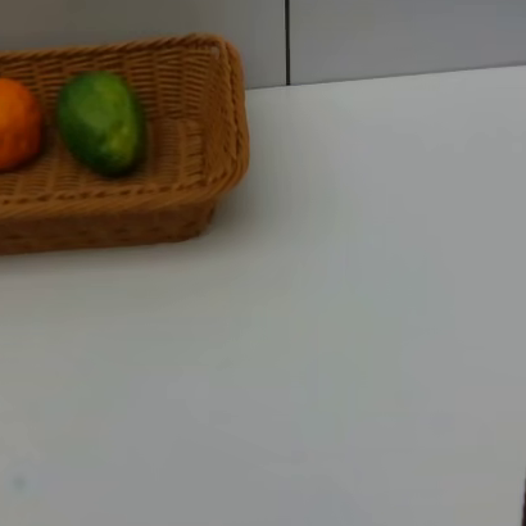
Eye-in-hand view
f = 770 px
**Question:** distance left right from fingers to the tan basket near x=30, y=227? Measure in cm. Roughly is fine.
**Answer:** 12 cm to the left

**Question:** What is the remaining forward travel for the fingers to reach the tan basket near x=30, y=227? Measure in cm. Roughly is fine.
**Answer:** 38 cm

